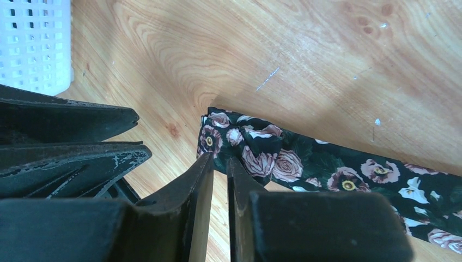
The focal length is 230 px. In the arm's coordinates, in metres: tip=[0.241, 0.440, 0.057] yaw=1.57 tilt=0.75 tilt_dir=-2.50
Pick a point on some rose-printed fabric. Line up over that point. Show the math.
Rose-printed fabric: at (291, 159)
Going straight down, the gripper lands at: (233, 148)
Offset right in the image ≈ 0.039 m
Offset up in the image ≈ -0.004 m
Image right, in the arm's axes = (cos(yaw), sin(yaw)) = (cos(1.57), sin(1.57)) = (0.001, 1.000)
Image up, in the arm's axes = (-sin(yaw), cos(yaw)) = (-1.000, 0.001)
Move = offset right × image right + offset up × image up = 0.039 × (0.001, 1.000) + (-0.004) × (-1.000, 0.001) = (0.004, 0.039) m
New position = tip + move = (0.241, 0.440) + (0.004, 0.039) = (0.245, 0.479) m
Distance to move = √(0.004² + 0.039²) = 0.039 m
Lined up already (within 0.02 m)? 0.039 ≥ 0.02, so no
